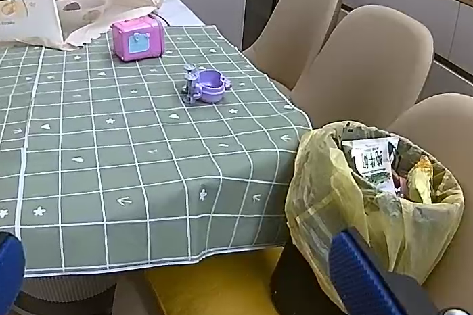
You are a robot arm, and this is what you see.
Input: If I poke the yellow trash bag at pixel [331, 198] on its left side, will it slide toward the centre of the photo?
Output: no
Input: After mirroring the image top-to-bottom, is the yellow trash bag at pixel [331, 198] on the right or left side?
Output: right
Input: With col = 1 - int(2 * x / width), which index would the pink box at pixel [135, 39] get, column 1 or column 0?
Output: column 1
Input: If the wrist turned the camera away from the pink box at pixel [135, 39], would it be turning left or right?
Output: right
